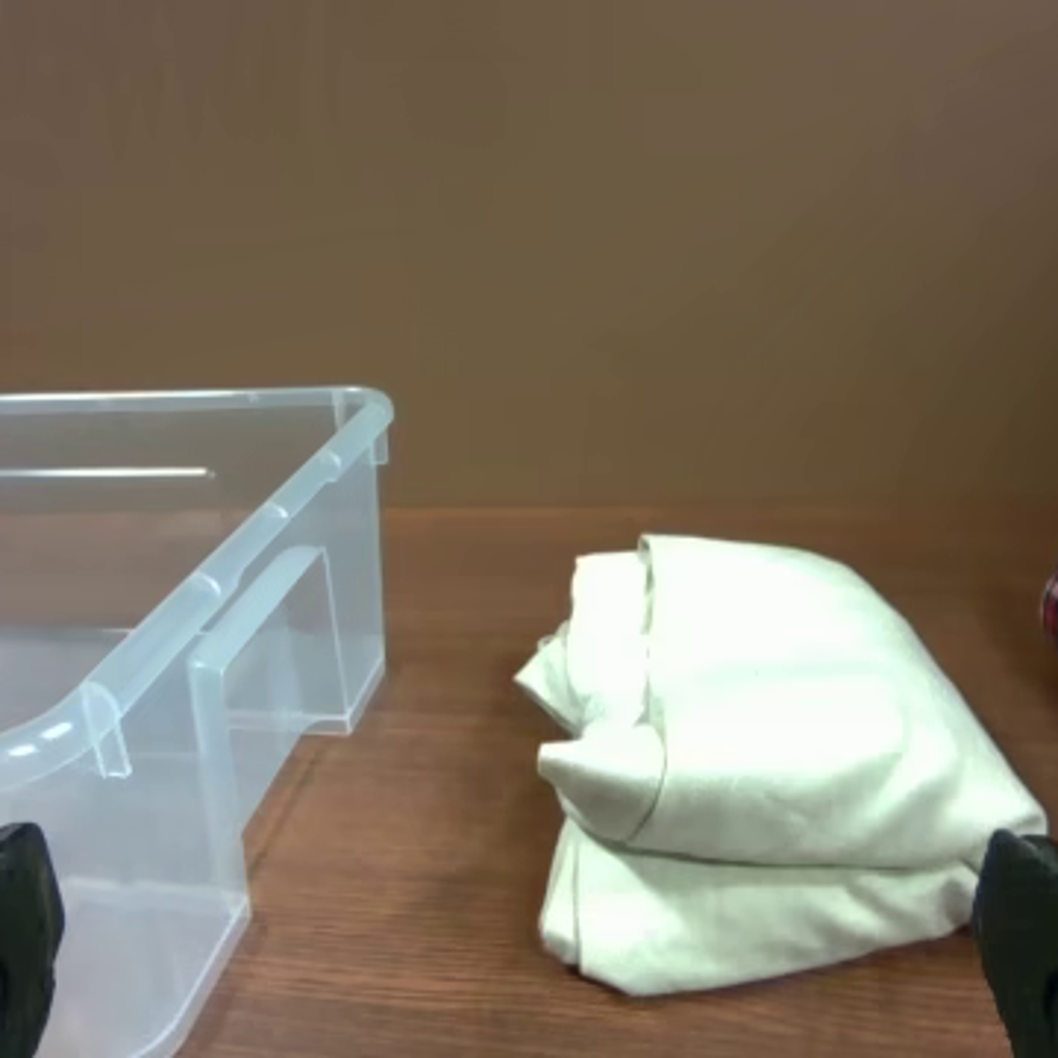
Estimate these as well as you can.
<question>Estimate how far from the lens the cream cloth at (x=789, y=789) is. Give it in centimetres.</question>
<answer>27.2cm</answer>
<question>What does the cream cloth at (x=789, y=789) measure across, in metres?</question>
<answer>0.139m</answer>
